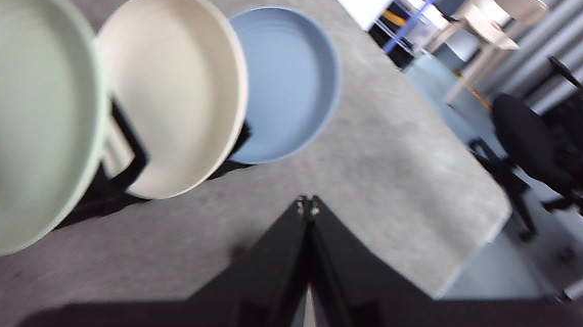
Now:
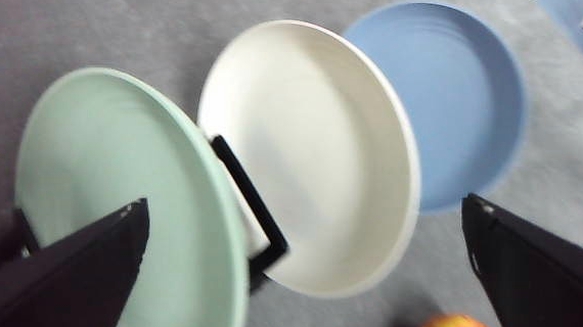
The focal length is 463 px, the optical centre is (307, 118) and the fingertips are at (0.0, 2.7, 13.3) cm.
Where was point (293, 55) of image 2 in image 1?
[167, 19]
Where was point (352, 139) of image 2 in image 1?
[206, 83]
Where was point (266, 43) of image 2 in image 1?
[147, 8]
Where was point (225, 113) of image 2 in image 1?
[111, 66]
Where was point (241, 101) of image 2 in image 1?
[125, 56]
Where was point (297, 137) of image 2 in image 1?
[166, 82]
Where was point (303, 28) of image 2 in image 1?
out of view
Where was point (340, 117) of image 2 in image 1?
[198, 66]
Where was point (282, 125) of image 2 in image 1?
[156, 73]
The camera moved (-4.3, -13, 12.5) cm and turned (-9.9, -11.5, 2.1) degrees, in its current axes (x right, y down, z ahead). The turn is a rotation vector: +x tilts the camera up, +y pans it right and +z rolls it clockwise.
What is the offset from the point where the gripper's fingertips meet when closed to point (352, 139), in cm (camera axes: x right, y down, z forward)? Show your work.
Match in image 1: (206, 83)
Lens distortion: small
Without the rotation = (206, 83) rotated by (9.9, 11.5, -2.1) degrees = (297, 4)
Disparity in y = 4 − 139 = -135 px
Pixels from centre = 4 − 118 = -114 px
Depth = (focal length × move down − pixels from centre × move ahead) / disparity = (463 × (-13) − (-114) × 12.5) / (-135) = (-6019 − (-1425)) / (-135) = -4594 / (-135) = 34.0 cm
Right of the camera = (x − centre x) × depth / focal length = (352 − 307) × 34.0 / 463 = 3.3 cm
Down from the camera = (y − centre y) × depth / focal length = (139 − 118) × 34.0 / 463 = 1.5 cm
From the fingertips = (right, down, depth) − fingertips = (3.3, 1.5, 34.0) − (0.0, 2.7, 13.3) = (3.3, -1.2, 20.7) cm
Between the fingers? no
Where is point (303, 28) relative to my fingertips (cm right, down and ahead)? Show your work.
Match in image 1: out of view, so can't triangulate
Depth ≈ 32.0 cm
Right of the camera = (x − centre x) × depth / focal length = (303 − 307) × 32.0 / 463 = -0.3 cm
Down from the camera = (y − centre y) × depth / focal length = (28 − 118) × 32.0 / 463 = -6.2 cm
From the fingertips = (right, down, depth) − fingertips = (-0.3, -6.2, 32.0) − (0.0, 2.7, 13.3) = (-0.3, -8.9, 18.7) cm
Between the fingers? no
